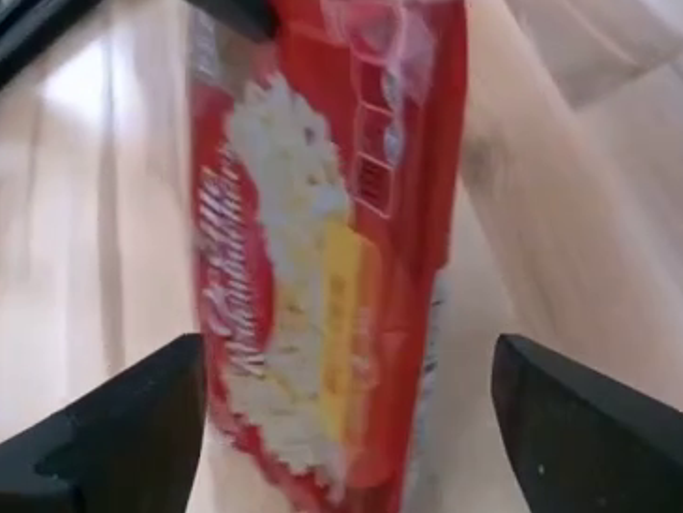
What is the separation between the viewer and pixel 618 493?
0.074 m

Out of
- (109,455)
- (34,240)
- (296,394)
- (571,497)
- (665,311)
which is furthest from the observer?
(34,240)

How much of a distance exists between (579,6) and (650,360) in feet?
0.435

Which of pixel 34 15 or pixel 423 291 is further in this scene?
pixel 34 15

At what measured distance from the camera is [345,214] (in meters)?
0.114

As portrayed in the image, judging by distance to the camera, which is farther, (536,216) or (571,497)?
(536,216)

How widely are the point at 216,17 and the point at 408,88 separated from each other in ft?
0.153

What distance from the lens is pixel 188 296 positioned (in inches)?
11.06

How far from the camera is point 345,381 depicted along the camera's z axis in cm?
12.6

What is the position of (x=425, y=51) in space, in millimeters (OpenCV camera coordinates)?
(13, -31, 94)

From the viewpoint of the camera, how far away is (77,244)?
13.59 inches

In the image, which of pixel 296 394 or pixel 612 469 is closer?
pixel 612 469

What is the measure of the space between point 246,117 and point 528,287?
0.115 meters

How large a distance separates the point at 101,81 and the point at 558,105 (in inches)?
12.06

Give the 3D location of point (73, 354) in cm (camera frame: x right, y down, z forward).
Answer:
(-14.2, 5.2, 30.9)

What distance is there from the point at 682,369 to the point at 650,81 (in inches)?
3.73

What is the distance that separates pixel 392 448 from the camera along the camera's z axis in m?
0.127

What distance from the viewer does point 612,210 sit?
195 mm

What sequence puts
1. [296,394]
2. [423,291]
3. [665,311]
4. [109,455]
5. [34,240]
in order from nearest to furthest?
[109,455], [423,291], [296,394], [665,311], [34,240]

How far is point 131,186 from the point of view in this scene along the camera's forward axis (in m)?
0.337

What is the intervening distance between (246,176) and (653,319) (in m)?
0.122

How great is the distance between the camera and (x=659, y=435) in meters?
0.071

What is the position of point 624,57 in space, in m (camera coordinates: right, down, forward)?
(0.095, -0.067, 0.213)
